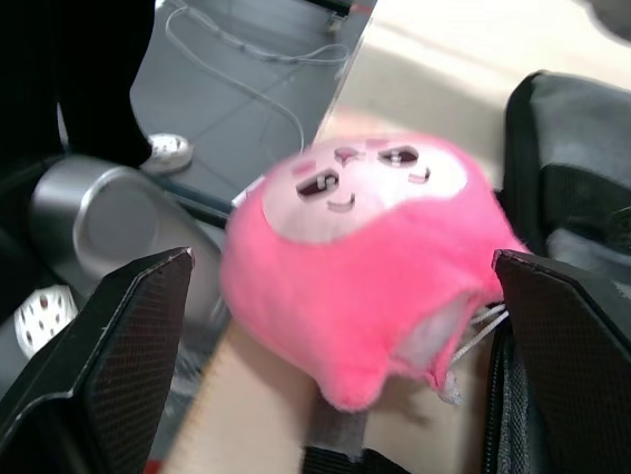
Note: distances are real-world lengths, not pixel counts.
(1) If I drew a straight line from point column 621, row 332 to point column 479, row 230, how long would it be?
Solution: 7.1 cm.
(2) How far away does point column 138, row 217 sit from the point where this was shot?
Solution: 34.9 cm.
(3) How far back from the lens is point column 621, row 332?
Solution: 6.5 cm.
